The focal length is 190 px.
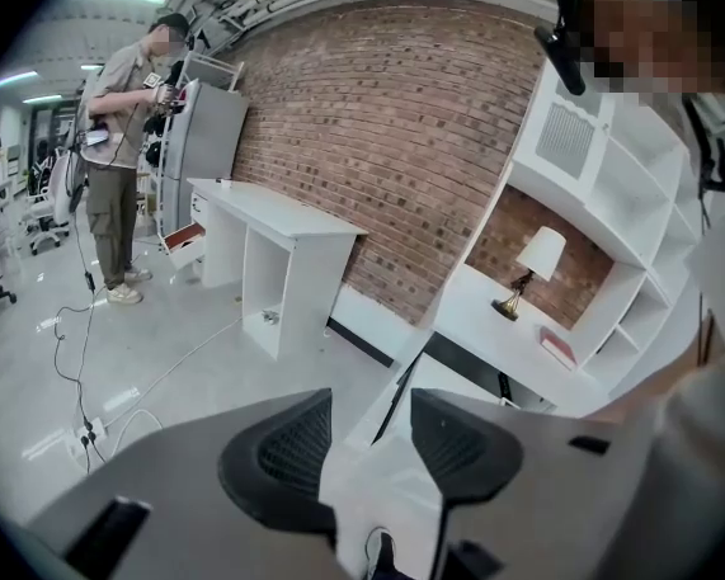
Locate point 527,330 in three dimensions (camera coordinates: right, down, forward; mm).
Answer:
(674, 165, 625)

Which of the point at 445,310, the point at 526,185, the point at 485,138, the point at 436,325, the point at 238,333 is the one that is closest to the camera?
the point at 436,325

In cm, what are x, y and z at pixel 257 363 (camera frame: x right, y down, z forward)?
(-57.8, 40.0, 94.1)

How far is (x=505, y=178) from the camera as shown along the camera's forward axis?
497 millimetres

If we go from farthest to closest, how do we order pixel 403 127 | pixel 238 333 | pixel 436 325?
pixel 238 333, pixel 403 127, pixel 436 325

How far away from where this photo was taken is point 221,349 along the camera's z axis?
913mm

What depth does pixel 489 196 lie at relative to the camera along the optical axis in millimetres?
765

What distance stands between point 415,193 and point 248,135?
1.663m

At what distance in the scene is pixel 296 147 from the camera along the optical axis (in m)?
1.162

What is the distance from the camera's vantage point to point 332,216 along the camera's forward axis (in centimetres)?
115.7

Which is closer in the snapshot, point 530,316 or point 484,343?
point 484,343

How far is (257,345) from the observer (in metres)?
1.033

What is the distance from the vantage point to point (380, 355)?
4.141ft

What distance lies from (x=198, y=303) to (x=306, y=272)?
0.924m

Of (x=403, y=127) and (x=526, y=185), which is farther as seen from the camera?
(x=403, y=127)

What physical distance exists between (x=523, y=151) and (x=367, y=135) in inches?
32.75

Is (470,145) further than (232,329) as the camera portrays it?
No

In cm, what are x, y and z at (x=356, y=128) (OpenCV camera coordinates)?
(-4.6, -95.8, 94.8)

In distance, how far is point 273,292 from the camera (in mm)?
1159

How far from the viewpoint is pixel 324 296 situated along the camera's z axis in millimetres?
1103

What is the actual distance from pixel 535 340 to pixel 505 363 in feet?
1.291

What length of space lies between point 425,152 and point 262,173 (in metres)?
1.304

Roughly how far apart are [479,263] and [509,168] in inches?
19.33
